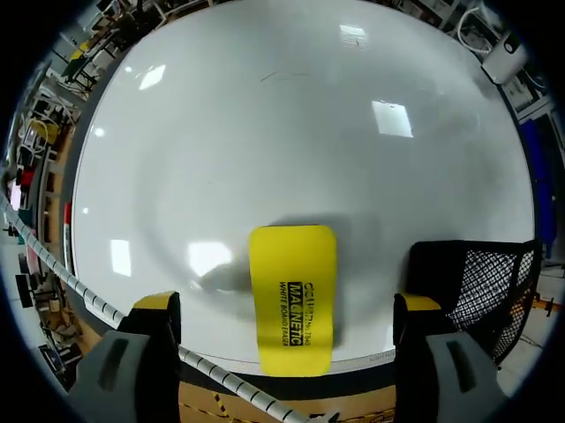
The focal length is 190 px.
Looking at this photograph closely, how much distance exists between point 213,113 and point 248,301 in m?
0.161

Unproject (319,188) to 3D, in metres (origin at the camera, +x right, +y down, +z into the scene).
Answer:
(0.023, -0.020, 0.130)

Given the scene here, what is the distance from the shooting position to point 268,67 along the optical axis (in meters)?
0.140

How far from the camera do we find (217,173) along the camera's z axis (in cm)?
13.4

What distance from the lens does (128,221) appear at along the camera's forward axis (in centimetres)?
13.7

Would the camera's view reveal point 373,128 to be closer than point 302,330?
No

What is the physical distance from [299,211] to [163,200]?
0.380 ft

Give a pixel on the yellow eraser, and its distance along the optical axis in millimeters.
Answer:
(294, 300), 101 millimeters

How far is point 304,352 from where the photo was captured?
9.7cm

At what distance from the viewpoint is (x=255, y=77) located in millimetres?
140

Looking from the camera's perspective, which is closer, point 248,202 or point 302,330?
point 302,330

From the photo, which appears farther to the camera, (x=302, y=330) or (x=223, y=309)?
(x=223, y=309)

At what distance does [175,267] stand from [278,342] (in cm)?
10.1

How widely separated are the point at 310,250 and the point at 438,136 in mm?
173

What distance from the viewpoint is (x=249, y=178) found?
0.133 meters

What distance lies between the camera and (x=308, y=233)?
0.104 m

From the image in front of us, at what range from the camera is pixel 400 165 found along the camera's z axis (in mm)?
128

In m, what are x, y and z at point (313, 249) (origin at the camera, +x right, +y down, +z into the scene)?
(0.015, 0.019, 0.103)
